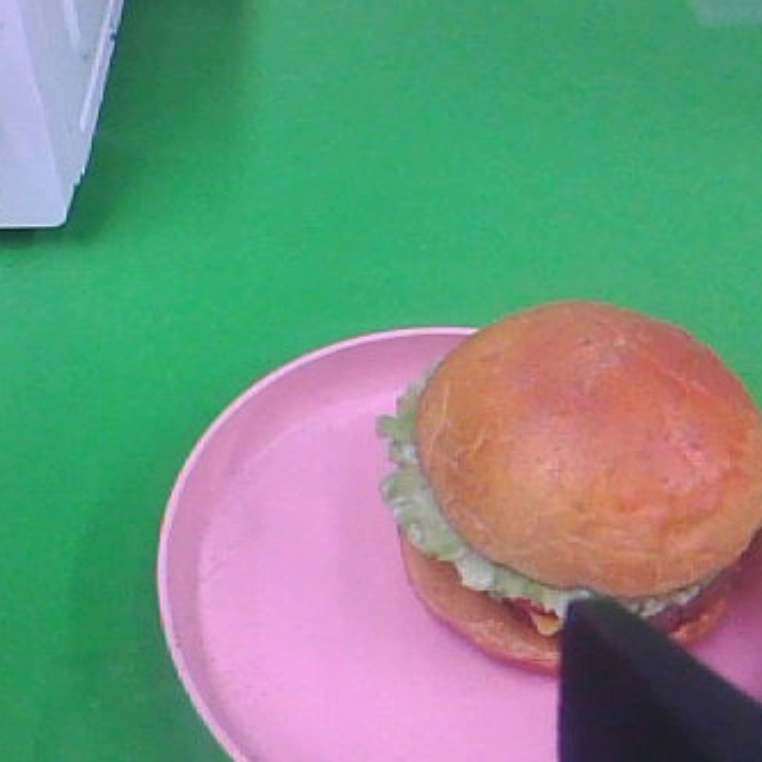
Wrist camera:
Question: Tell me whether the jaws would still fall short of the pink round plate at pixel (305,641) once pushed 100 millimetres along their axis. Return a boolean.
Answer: True

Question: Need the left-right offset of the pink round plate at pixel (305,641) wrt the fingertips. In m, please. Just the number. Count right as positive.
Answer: +0.025

